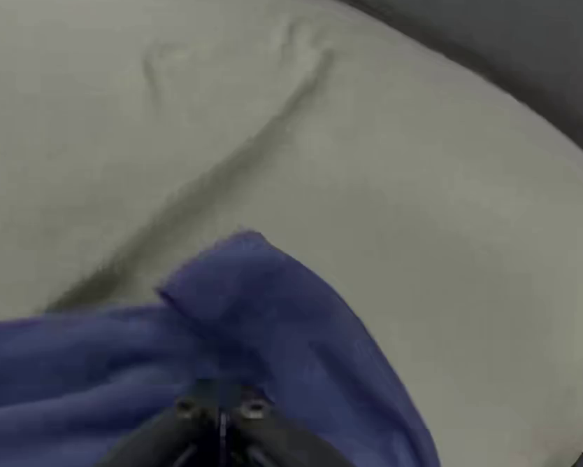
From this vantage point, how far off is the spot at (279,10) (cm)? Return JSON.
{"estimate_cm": 83.0}

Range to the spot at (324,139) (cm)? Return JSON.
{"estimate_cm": 38.5}

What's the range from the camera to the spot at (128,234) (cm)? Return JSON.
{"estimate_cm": 23.3}

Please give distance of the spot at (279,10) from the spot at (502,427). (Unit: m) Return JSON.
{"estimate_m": 0.899}

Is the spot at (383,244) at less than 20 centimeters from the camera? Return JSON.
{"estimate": false}

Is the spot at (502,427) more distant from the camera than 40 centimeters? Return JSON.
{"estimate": false}

